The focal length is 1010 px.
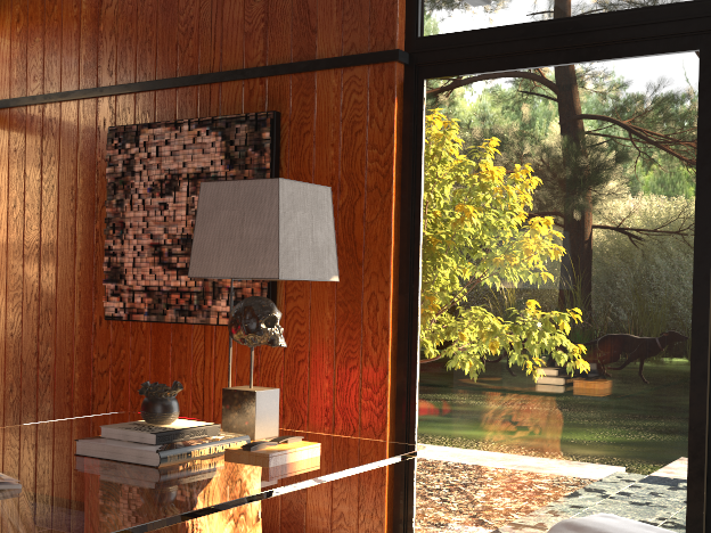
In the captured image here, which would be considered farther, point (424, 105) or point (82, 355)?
point (82, 355)

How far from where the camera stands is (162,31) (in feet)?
14.5

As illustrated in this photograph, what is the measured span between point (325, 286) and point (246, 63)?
1002mm

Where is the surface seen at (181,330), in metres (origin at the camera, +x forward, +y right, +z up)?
(4.32, -0.75, -0.28)

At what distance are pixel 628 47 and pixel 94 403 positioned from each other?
8.98 ft

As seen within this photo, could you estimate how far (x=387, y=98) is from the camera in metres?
3.86

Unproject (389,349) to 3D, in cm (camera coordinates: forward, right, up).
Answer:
(382, 13, -31)

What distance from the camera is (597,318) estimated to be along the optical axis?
11.5 feet

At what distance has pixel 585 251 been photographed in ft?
11.6

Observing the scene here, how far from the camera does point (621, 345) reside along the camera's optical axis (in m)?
3.47

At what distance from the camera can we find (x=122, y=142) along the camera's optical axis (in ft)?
14.6

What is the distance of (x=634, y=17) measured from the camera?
3.47 m

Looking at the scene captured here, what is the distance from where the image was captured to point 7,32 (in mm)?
4929

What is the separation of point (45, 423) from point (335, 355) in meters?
1.26

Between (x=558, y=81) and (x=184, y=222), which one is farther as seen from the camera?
(x=184, y=222)

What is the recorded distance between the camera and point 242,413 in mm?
2853

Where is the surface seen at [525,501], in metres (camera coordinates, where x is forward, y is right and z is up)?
(3.62, 0.60, -0.84)

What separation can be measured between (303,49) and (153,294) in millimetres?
1218

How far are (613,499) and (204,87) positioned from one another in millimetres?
2324

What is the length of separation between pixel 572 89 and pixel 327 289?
1.17 m

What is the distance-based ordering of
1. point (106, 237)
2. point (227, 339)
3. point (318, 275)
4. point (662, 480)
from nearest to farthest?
1. point (318, 275)
2. point (662, 480)
3. point (227, 339)
4. point (106, 237)

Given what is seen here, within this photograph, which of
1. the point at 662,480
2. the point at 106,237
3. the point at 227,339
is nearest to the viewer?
the point at 662,480

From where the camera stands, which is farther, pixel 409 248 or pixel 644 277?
pixel 409 248
